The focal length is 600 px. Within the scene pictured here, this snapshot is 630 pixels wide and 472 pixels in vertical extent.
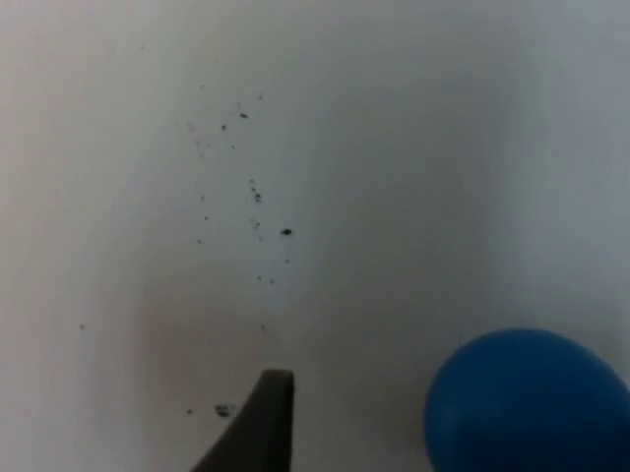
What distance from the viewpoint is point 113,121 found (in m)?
0.148

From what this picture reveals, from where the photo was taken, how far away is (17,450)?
0.151 metres

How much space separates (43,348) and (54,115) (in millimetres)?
58

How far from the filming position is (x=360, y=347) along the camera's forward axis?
145mm

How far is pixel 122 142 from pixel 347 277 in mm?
64

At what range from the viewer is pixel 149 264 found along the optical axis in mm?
148

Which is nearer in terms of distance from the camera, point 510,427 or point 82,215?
point 510,427

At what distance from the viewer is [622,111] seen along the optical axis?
5.52 inches

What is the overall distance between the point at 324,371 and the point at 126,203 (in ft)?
0.209

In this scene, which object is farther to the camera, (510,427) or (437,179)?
(437,179)

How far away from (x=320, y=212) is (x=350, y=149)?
1.7 cm

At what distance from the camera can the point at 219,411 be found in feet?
0.485

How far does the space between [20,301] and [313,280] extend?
0.240 ft

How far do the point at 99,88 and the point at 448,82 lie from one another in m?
0.084

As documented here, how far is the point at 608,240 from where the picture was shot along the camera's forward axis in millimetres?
141

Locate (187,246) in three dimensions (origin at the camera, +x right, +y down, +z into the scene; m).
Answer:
(-0.031, -0.002, 0.147)

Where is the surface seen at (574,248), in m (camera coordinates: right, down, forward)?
(0.061, -0.001, 0.141)

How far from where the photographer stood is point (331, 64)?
0.144 meters

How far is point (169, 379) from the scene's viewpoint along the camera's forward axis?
5.85 inches

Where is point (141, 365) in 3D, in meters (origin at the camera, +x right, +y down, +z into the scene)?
(-0.043, 0.028, 0.149)
